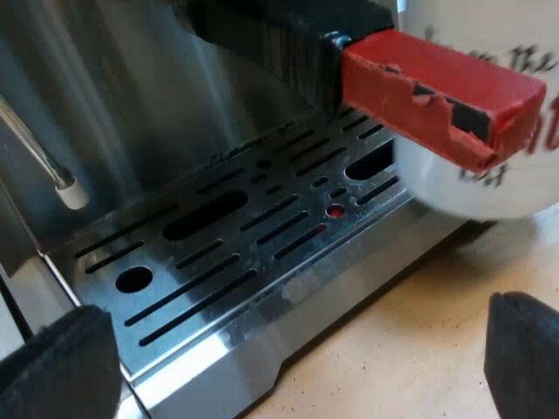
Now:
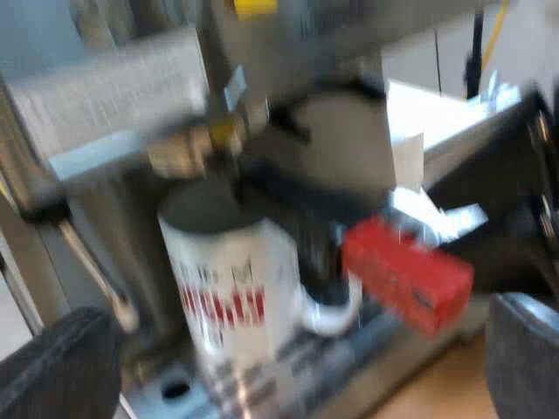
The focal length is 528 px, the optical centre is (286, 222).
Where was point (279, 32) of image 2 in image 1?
out of view
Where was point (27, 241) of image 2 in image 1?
out of view
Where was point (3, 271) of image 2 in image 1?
out of view
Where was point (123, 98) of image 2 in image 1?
out of view
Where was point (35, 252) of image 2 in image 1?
out of view
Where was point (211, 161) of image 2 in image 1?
out of view
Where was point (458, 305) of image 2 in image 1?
[519, 138]
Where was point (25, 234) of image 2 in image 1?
out of view
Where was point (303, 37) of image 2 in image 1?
out of view
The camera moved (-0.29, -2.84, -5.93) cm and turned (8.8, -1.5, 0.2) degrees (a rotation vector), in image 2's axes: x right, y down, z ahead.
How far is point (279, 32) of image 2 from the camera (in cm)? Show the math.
Same point in image 1: out of view, so can't triangulate
Depth: about 22.4 cm
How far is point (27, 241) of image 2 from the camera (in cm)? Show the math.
Same point in image 1: out of view, so can't triangulate
Depth: about 30.4 cm
